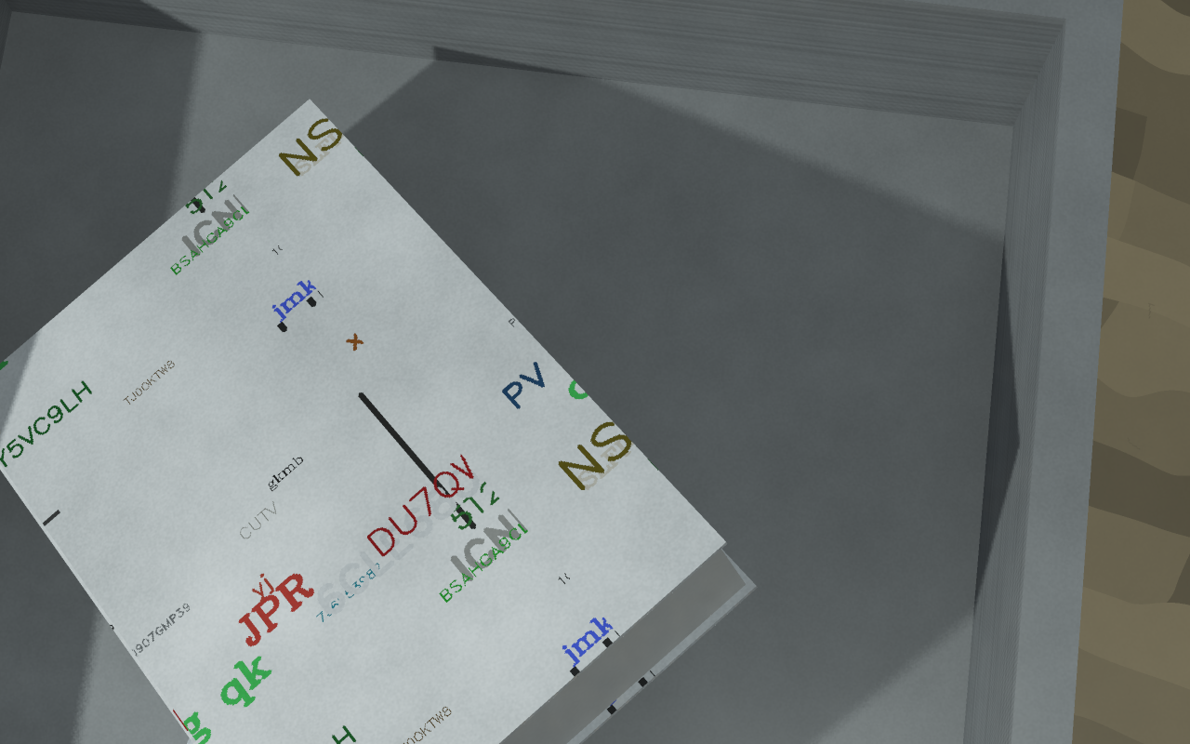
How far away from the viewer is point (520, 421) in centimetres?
51.9

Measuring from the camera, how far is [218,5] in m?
0.604

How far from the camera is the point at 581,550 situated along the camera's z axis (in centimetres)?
49.9

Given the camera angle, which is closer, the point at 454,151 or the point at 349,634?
the point at 349,634

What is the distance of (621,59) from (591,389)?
3.45 inches

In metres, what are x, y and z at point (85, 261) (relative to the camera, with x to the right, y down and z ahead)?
(-0.135, -0.029, 0.607)

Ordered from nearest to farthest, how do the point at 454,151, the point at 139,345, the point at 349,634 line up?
the point at 349,634
the point at 139,345
the point at 454,151

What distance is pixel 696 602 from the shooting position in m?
0.504

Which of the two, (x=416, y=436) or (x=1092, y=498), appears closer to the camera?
(x=416, y=436)

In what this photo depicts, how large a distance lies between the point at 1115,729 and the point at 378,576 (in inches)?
7.75

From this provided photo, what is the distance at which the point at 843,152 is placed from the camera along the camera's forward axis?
61.5 centimetres

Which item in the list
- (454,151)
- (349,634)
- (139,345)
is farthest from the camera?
(454,151)

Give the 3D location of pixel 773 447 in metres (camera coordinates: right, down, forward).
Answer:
(0.046, 0.020, 0.595)

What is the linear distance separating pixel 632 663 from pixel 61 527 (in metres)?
0.143

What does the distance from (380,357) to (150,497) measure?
6.4cm

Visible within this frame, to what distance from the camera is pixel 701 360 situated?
601 millimetres

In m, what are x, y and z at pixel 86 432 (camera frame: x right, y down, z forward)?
(-0.123, 0.015, 0.555)

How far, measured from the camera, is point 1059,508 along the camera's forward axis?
517 millimetres

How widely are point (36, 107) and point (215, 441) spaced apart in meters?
0.131

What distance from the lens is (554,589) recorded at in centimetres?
49.7

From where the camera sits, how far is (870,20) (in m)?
0.563

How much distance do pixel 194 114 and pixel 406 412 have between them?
13.5 cm
